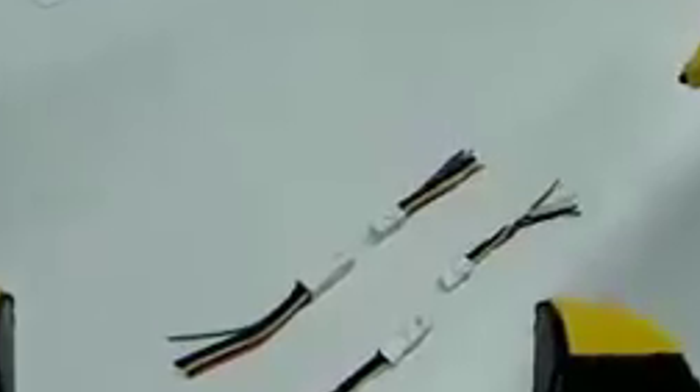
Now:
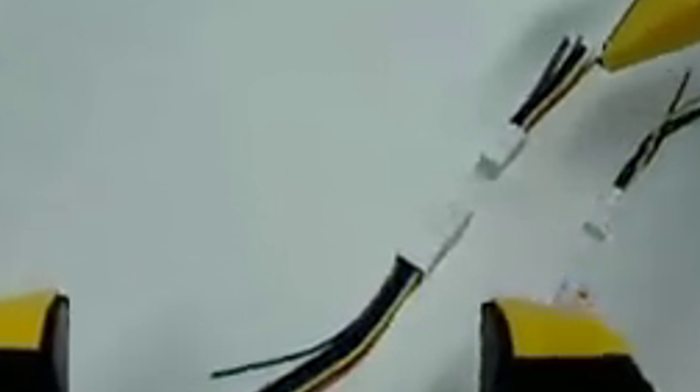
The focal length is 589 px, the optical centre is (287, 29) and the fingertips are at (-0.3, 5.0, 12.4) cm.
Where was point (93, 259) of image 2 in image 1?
[76, 282]
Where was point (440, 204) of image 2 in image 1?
[333, 252]
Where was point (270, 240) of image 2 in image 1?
[217, 263]
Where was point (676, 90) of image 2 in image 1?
[541, 194]
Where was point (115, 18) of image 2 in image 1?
[137, 96]
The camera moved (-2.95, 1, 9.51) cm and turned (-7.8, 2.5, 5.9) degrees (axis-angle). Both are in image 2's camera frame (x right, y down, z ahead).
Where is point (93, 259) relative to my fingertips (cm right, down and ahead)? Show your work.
Match in image 1: (76, 282)
Lens distortion: too large to triangulate
Depth: about 17.4 cm
Right of the camera: about -6.3 cm
Down from the camera: about 7.5 cm
From the fingertips = (right, down, depth) - fingertips = (-6.3, 7.5, 17.4) - (-0.3, 5.0, 12.4) = (-6.0, 2.5, 5.0) cm
Would the fingertips close on that exact spot? no
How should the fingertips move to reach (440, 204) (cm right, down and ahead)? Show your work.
Match in image 1: (333, 252)
Lens distortion: small
Corrected for the turn = (333, 252) rotated by (7.8, -2.5, -5.9) degrees = (324, 160)
Parallax in x = 324 - 440 = -116 px
Pixels from centre = 324 - 287 = 37 px
Depth = (focal length * move right - pixels from centre * move ahead) / parallax = (589 * (-2.95) - 37 * 9.51) / (-116) = (-1737.55 - 351.87) / (-116) = -2089.42 / (-116) = 18.0 cm
Right of the camera: about 4.9 cm
Down from the camera: about 5.7 cm
From the fingertips = (right, down, depth) - fingertips = (4.9, 5.7, 18.0) - (-0.3, 5.0, 12.4) = (5.2, 0.7, 5.6) cm
Would the fingertips close on that exact spot? no
